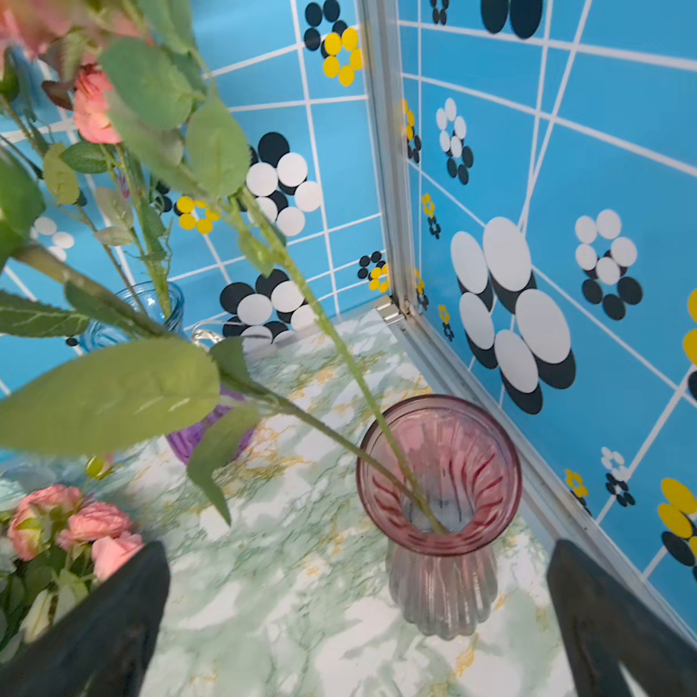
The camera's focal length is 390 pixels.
Prompt: Is the pink-grey vase at [459, 451] on the gripper's right or left side?
Response: right

Prompt: How far in front of the end effector tip, along its axis, is the pink-grey vase at [459, 451], in m? Roughly is fine.
Response: roughly 0.15m

